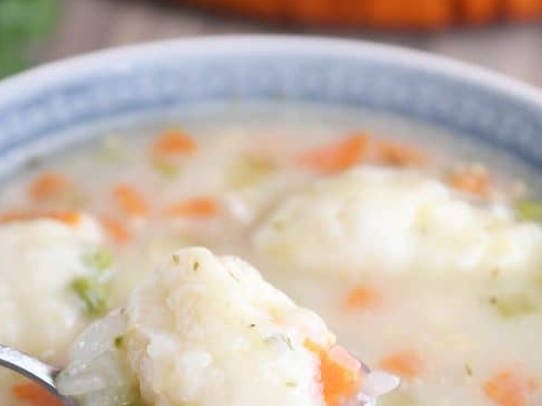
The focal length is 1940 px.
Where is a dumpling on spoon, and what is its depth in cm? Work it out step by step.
Location: (210, 362)
Edges: (71, 353), (362, 373)
Size in the image = √((362 - 71)² + (373 - 353)²) = 292 px
Physical size ≈ 6.3 cm
Distance = focal length × physical size / size in the image = 1940 × 6.3 / 292 = 41.9 cm
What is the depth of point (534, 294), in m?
0.468
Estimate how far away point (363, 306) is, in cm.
46.5
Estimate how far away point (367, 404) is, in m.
0.433
